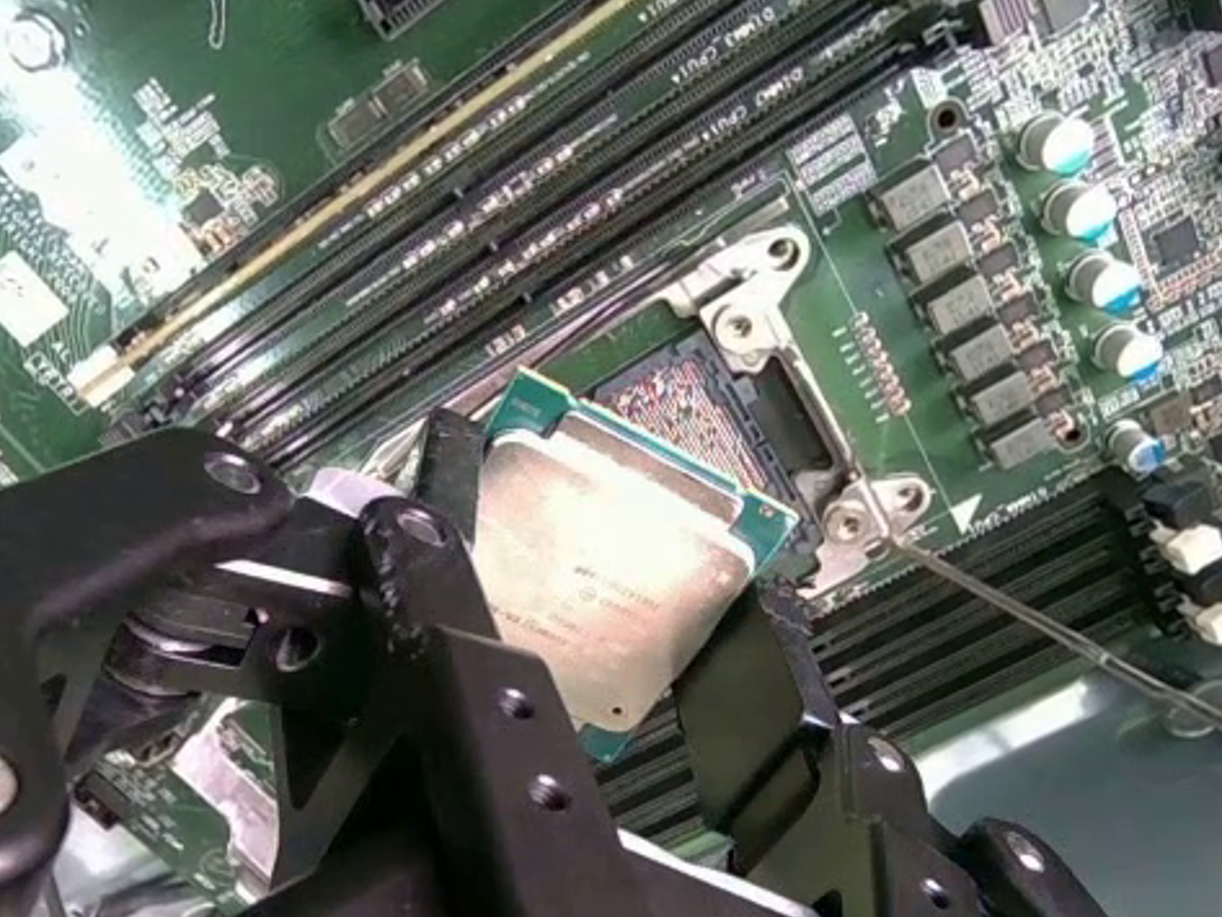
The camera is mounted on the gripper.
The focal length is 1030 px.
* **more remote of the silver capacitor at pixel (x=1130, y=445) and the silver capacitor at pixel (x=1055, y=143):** silver capacitor at pixel (x=1130, y=445)
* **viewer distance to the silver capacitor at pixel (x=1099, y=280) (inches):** 7
